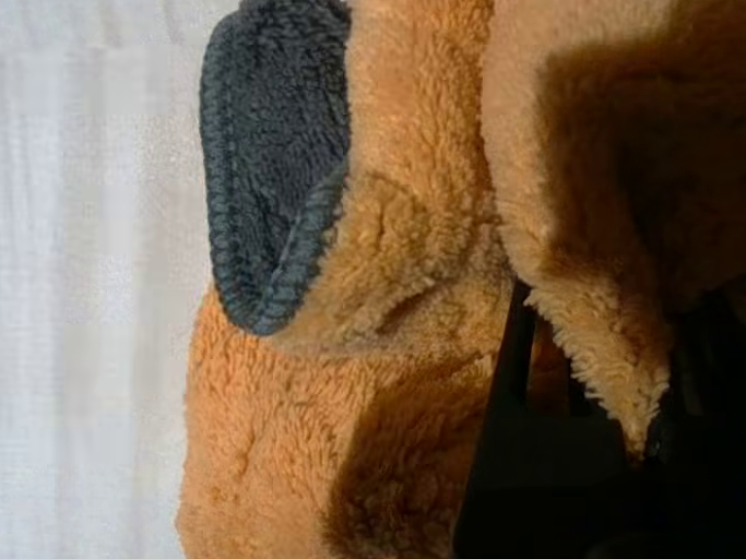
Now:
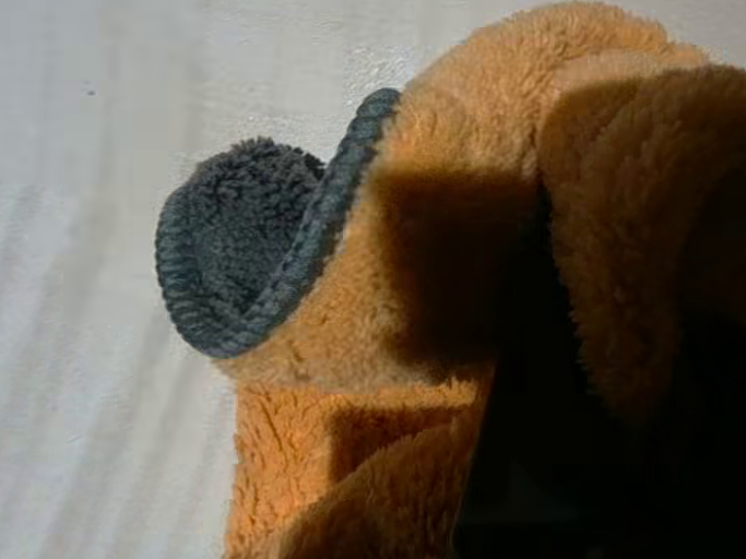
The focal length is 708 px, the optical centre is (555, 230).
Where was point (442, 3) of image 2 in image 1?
out of view
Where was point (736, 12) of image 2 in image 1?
out of view
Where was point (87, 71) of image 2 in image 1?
out of view
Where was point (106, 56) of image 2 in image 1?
out of view
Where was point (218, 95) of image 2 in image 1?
out of view
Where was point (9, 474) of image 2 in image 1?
out of view
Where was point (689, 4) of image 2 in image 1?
out of view
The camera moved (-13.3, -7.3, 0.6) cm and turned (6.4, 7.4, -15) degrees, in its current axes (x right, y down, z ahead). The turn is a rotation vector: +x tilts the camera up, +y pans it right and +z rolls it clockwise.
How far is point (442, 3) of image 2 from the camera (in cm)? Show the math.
In image 1: out of view, so can't triangulate
Depth by eye ≈ 14.1 cm
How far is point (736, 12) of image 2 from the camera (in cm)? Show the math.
In image 1: out of view, so can't triangulate
Depth by eye ≈ 14.2 cm
